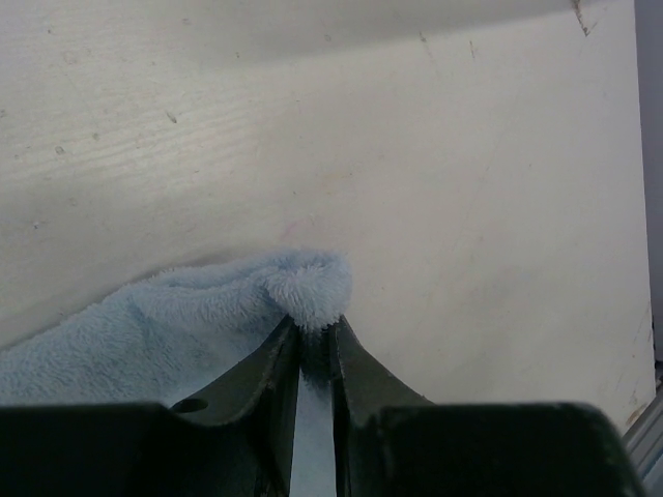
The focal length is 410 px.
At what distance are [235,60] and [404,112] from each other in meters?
0.10

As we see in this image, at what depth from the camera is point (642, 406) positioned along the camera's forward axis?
46.4 cm

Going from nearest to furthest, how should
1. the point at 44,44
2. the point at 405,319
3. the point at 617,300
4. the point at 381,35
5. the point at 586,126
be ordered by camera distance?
the point at 44,44 → the point at 381,35 → the point at 405,319 → the point at 586,126 → the point at 617,300

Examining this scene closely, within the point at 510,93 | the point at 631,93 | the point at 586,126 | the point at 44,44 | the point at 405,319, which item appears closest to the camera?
the point at 44,44

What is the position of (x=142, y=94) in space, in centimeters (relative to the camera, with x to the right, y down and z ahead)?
(-8.0, -6.4, 16.4)

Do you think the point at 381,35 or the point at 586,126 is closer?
the point at 381,35

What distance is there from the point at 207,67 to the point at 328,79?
62 mm

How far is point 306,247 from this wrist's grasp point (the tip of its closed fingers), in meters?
0.07

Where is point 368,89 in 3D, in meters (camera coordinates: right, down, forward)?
(0.016, -0.089, 0.220)

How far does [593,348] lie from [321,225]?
0.33 m

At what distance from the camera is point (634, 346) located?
43.5cm

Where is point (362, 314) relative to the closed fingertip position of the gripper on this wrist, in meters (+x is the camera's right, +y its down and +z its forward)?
(0.022, 0.012, 0.086)

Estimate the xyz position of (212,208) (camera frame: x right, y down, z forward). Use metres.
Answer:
(-0.057, -0.020, 0.184)

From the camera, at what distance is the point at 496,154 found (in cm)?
28.2

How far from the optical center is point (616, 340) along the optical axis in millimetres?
410

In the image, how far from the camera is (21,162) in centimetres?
14.6

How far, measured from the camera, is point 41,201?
0.15 m

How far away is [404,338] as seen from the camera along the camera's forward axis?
0.25 metres

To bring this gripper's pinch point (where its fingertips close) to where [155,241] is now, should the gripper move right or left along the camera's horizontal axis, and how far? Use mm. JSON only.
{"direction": "left", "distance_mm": 70}

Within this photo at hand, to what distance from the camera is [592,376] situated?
0.39 m

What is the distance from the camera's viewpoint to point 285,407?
0.307ft

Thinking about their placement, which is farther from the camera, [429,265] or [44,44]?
[429,265]

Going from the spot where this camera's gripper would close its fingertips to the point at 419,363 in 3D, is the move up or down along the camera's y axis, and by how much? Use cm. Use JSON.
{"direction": "down", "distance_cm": 4.9}

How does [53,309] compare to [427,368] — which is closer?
[53,309]

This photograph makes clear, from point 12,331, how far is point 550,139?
352mm

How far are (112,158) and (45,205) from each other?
3.0cm

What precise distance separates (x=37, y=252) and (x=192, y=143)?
0.240 ft
